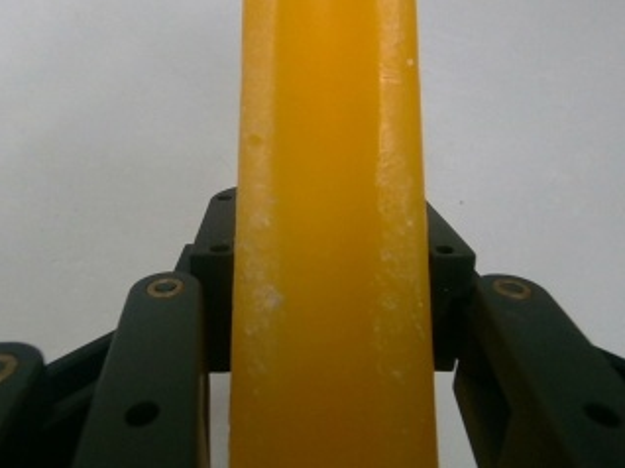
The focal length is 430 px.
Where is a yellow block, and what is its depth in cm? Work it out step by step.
Pixel: (331, 331)
Opposite edges: (236, 232), (425, 232)
Span in pixels = 425 - 236 = 189 px
Physical span ≈ 3.4 cm
Distance from the camera = focal length × physical span / span in pixels = 430 × 3.4 / 189 = 7.7 cm
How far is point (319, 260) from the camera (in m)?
0.07
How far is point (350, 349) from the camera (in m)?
0.07
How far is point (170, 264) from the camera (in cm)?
17.1
